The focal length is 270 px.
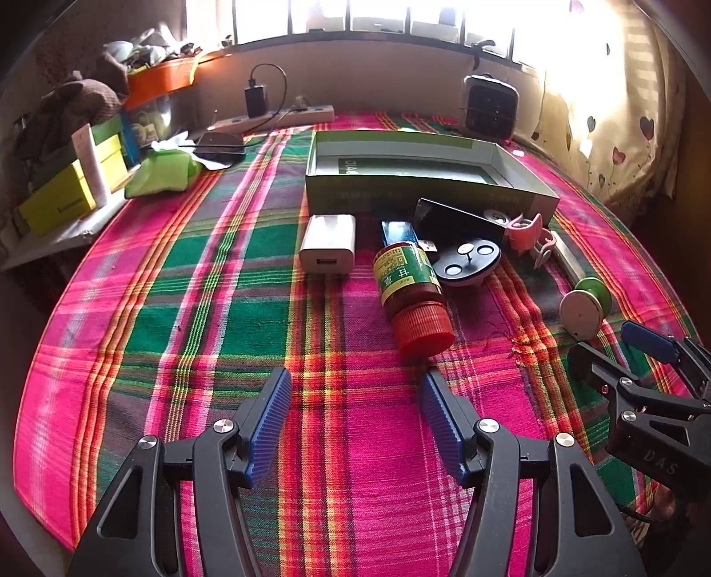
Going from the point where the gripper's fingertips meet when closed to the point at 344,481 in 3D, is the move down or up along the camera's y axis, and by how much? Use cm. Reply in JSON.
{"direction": "down", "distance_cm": 3.9}

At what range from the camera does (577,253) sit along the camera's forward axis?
20.1 centimetres

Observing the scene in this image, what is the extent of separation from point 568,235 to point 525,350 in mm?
183

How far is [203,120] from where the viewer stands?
1.725ft

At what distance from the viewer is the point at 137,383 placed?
0.12 m

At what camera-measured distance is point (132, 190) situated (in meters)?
0.23

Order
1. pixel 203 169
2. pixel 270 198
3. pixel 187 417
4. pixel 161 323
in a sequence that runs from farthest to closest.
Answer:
pixel 203 169 → pixel 270 198 → pixel 161 323 → pixel 187 417

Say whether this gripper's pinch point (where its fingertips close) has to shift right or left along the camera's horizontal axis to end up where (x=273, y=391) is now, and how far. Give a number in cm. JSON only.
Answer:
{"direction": "left", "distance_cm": 3.0}

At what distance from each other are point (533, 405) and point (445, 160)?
1.011ft

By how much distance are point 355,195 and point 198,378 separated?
6.50 inches

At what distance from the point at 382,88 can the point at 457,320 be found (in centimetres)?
63.1

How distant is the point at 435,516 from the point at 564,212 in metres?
0.34

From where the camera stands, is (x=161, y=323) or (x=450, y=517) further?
(x=161, y=323)

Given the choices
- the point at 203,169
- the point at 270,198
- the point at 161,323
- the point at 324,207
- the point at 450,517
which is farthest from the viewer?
the point at 203,169

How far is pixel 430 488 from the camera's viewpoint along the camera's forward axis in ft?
0.30

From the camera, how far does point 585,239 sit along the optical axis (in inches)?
8.63

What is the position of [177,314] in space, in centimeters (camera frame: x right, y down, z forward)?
(-11.4, 0.8, 14.9)

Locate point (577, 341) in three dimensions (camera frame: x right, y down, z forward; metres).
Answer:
(0.150, 0.027, 0.138)

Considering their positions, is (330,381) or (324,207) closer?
(330,381)

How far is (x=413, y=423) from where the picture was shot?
4.41 inches

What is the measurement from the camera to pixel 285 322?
148 millimetres

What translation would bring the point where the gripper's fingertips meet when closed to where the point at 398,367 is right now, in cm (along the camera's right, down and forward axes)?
(2.2, -0.3, 0.0)

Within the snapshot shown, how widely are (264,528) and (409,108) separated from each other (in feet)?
2.46

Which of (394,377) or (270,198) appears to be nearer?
(394,377)

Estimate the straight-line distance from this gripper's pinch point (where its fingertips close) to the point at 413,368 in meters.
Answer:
0.03

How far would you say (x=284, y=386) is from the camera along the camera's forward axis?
4.17 inches

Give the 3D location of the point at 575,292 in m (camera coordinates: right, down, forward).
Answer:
(0.136, -0.006, 0.129)
